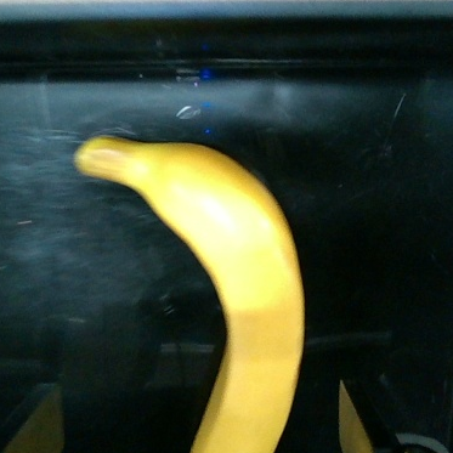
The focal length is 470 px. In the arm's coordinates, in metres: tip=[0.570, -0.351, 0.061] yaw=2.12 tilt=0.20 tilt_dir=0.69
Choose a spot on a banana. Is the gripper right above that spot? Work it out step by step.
Banana: pixel (230, 295)
Going straight down, the gripper lands at: (207, 304)
Offset right in the image ≈ 0.011 m
Offset up in the image ≈ 0.022 m
Image right, in the arm's axes = (cos(yaw), sin(yaw)) = (cos(2.12), sin(2.12)) = (-0.522, 0.853)
Image up, in the arm's axes = (-sin(yaw), cos(yaw)) = (-0.853, -0.522)
Move = offset right × image right + offset up × image up = 0.011 × (-0.522, 0.853) + 0.022 × (-0.853, -0.522) = (-0.025, -0.002) m
Target = tip + move = (0.570, -0.351) + (-0.025, -0.002) = (0.545, -0.353) m
Length of the move = √((-0.025)² + (-0.002)²) = 0.025 m
Lined up (within 0.02 m)? 0.025 ≥ 0.02, so no
